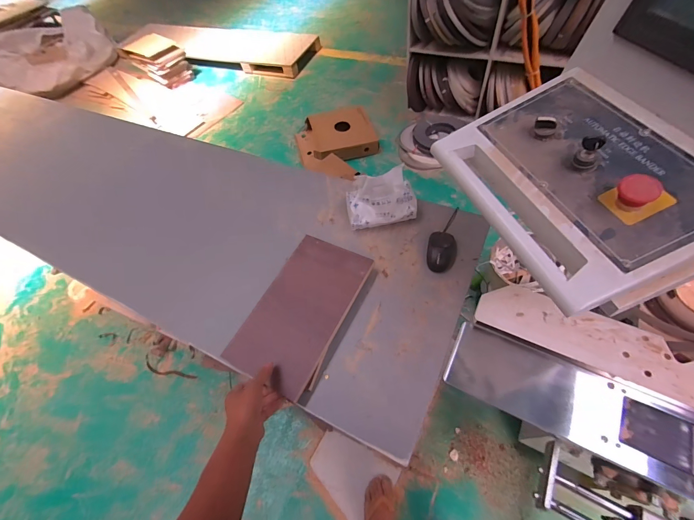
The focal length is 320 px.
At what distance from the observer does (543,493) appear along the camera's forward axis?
57.5cm

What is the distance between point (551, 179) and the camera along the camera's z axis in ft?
1.394

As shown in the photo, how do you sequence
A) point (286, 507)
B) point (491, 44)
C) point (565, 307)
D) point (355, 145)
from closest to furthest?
point (565, 307) < point (286, 507) < point (491, 44) < point (355, 145)

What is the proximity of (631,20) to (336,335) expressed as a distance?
0.674m

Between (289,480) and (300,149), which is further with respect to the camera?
(300,149)

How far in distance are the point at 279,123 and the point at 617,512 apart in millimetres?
2639

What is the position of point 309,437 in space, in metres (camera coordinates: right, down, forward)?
(-0.161, 0.771, 1.390)

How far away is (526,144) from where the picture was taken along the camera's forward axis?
0.458 metres

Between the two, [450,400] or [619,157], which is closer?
[619,157]

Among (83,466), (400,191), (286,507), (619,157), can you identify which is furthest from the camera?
(83,466)

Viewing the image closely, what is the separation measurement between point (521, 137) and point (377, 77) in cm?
239.0

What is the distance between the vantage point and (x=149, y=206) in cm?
102.7

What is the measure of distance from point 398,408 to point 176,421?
1.335m

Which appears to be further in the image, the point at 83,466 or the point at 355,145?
the point at 355,145

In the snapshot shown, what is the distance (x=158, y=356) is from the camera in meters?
1.636

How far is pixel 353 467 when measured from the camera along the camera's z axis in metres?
1.288

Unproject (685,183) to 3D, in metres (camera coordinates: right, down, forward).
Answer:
(0.393, -0.090, 0.371)

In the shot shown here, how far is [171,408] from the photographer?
1.521 m

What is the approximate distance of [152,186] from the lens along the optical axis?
1.041 m

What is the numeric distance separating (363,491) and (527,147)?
1326 millimetres

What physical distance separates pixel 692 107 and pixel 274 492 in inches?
64.53

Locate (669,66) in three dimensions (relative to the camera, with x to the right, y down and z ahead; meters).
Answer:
(0.398, -0.239, 0.394)

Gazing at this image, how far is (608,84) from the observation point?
460 millimetres
